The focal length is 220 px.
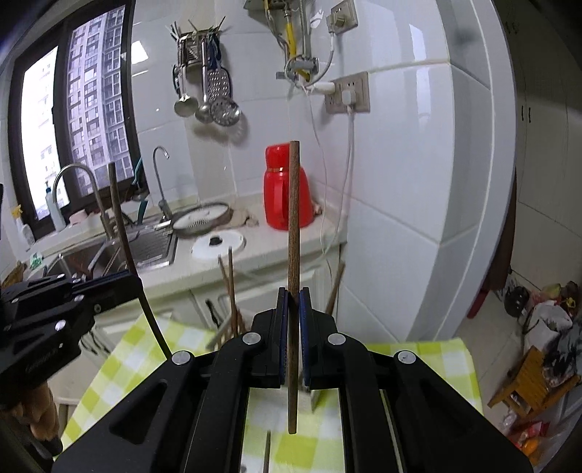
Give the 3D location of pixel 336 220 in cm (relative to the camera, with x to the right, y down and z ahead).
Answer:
(12.6, -5.7, 63.3)

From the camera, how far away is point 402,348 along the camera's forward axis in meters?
0.369

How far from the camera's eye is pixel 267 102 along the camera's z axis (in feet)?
2.352

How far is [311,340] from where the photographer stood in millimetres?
78

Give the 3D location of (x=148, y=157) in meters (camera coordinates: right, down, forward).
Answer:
(-0.648, -0.376, 0.811)

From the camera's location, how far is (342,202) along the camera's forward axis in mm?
602

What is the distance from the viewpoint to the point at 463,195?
0.306m

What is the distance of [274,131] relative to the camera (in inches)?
30.58

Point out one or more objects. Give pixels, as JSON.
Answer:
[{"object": "wooden stool", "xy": [531, 382]}, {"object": "red thermos", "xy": [286, 193]}]

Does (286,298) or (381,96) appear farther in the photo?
(381,96)

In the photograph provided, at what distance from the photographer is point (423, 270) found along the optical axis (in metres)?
0.376

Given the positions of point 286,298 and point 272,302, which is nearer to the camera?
point 286,298

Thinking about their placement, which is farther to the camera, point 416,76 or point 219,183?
point 219,183

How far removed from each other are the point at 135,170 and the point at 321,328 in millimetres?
1152

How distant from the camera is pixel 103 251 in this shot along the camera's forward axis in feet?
2.216

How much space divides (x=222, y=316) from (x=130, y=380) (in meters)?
0.341

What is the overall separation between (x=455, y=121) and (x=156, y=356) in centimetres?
71.5

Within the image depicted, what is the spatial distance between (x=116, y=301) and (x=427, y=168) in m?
0.422
